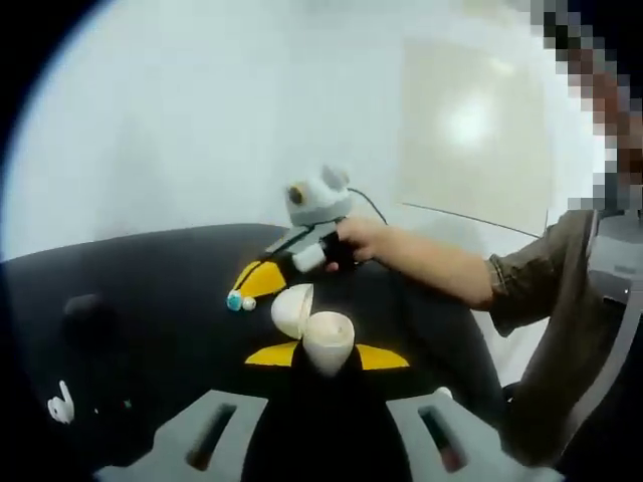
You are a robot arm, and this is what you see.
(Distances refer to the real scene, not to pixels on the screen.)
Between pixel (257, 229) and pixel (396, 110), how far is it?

61.9 cm

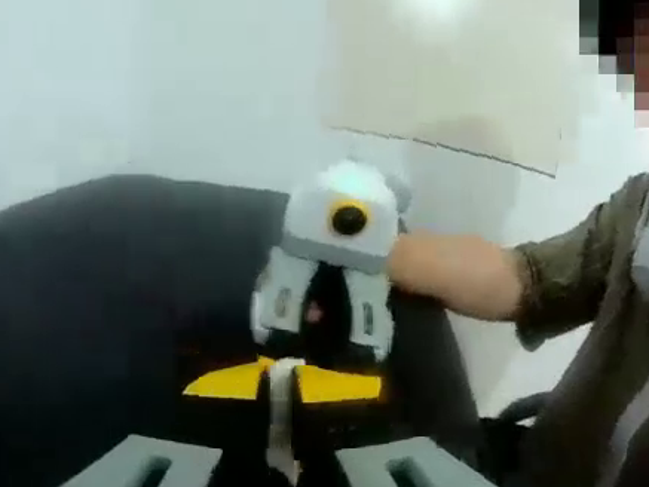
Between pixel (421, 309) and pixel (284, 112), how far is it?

48.9 cm

